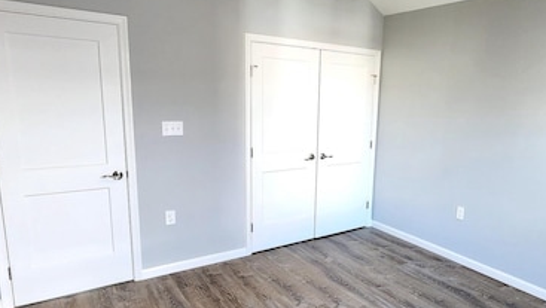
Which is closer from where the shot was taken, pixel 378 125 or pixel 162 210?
pixel 162 210

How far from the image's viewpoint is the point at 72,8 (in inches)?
116

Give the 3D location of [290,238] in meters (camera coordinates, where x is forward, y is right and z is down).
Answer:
(4.04, 0.21, 0.88)

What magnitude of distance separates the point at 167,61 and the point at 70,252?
1590 mm

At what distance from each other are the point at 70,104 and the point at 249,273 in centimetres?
186

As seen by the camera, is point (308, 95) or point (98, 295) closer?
point (98, 295)

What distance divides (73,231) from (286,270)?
1663 millimetres

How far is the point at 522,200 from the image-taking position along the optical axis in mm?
2902

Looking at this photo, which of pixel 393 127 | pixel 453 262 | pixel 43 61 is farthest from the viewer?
pixel 393 127

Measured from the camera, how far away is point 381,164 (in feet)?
14.4

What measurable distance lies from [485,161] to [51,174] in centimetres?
337

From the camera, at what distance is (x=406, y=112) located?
399 centimetres

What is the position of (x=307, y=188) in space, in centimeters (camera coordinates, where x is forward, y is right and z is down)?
(405, 38, 36)

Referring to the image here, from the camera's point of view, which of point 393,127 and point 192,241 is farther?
point 393,127

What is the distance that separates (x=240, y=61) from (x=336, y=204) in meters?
1.84

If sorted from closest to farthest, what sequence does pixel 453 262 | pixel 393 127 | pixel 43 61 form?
pixel 43 61, pixel 453 262, pixel 393 127

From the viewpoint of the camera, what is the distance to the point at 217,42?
342cm

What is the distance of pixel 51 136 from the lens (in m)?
2.98

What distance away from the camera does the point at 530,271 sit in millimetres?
2874

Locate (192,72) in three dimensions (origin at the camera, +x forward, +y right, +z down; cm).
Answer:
(335, -61, -65)

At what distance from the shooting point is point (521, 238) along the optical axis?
2.92 metres

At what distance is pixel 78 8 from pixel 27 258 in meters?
1.76

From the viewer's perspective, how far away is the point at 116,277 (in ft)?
10.8
